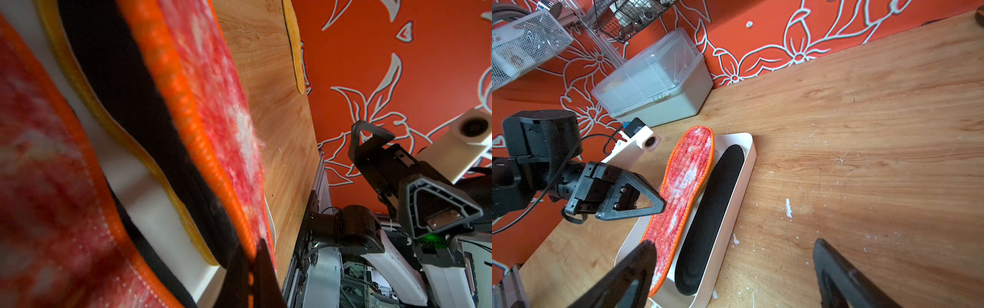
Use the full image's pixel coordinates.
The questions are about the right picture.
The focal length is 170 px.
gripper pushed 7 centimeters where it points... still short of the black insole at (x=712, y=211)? yes
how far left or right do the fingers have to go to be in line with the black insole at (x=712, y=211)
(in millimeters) 34 millimeters left
